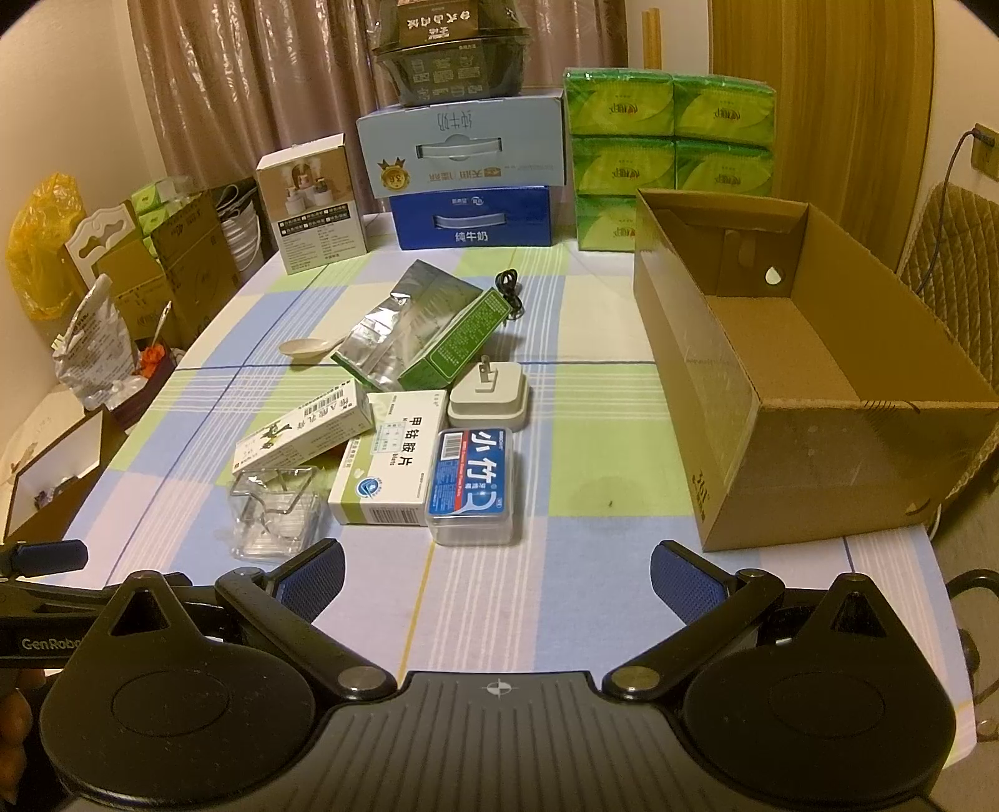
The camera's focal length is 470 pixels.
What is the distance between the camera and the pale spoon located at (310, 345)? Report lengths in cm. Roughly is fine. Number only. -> 49
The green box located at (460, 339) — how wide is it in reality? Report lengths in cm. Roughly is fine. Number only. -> 4
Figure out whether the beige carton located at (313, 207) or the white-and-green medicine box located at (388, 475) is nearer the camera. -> white-and-green medicine box
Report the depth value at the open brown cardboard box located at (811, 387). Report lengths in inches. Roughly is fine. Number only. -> 15
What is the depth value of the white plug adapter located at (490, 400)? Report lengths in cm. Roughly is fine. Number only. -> 37
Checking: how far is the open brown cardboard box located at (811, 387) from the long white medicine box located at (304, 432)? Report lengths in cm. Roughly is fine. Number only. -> 46
